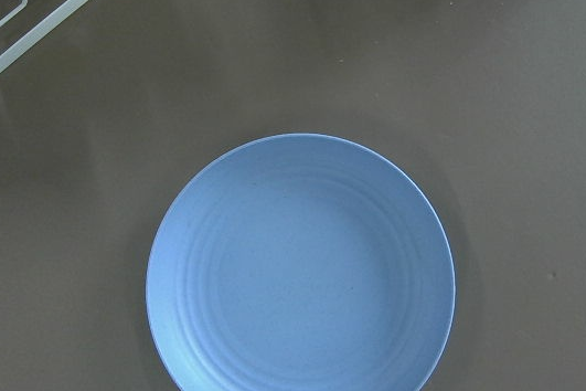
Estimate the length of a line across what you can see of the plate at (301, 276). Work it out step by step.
Physical span: about 22.9 cm
Edges: (146, 289), (454, 289)
Span in pixels = 454 - 146 = 308 px
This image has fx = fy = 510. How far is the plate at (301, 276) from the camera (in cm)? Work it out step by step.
Distance = focal length * physical span / span in pixels = 510 * 22.9 / 308 = 37.9 cm
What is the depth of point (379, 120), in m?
0.414
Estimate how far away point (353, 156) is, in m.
0.395
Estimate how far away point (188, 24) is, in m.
0.424
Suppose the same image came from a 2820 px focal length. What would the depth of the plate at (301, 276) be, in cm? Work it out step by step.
Distance = focal length * physical span / span in pixels = 2820 * 22.9 / 308 = 209.7 cm
